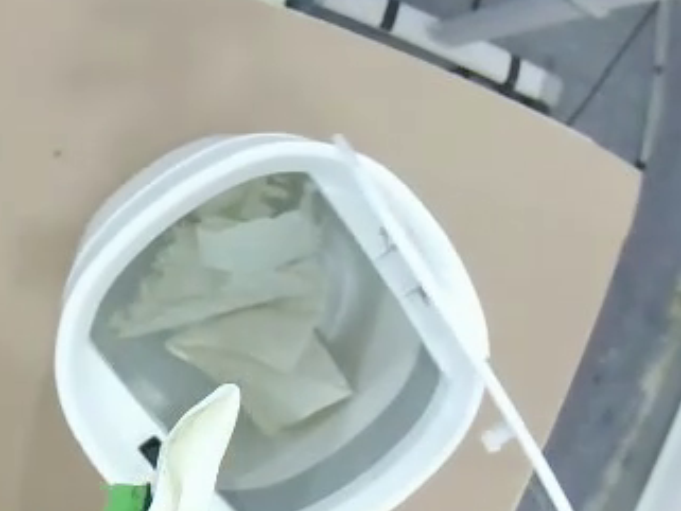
Depth of pixel (x=616, y=448) minus depth of pixel (x=51, y=41) (cm)? Format: JSON

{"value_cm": 124.4}

Depth of pixel (x=561, y=355) minus depth of pixel (x=423, y=452) (cm)? Format: JSON

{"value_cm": 16.6}

Depth of pixel (x=654, y=459) minus depth of pixel (x=353, y=340) (cm)? Format: JSON

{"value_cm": 118.7}

How far away does pixel (x=166, y=94) sit from the point where this was shot (cm)? Format: JSON

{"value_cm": 34.2}

